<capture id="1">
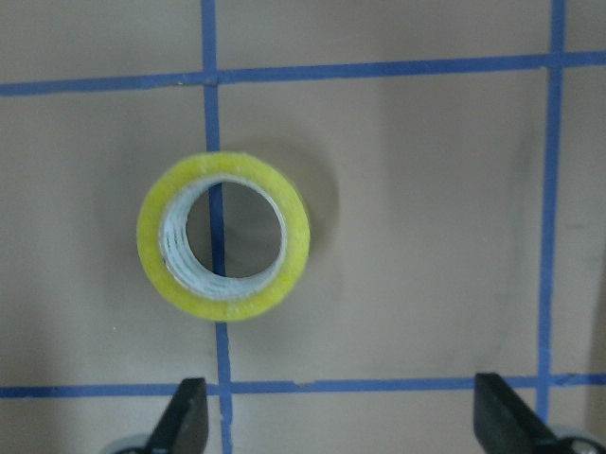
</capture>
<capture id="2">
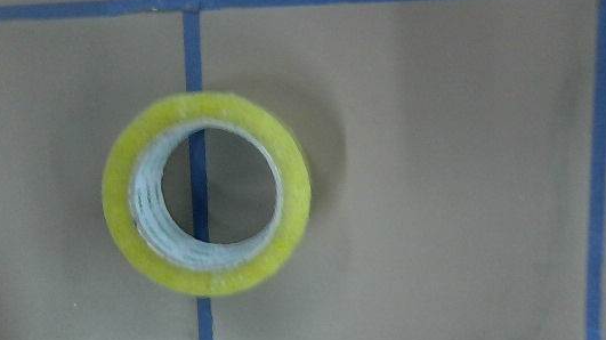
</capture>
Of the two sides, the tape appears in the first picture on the left.
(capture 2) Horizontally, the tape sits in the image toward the left.
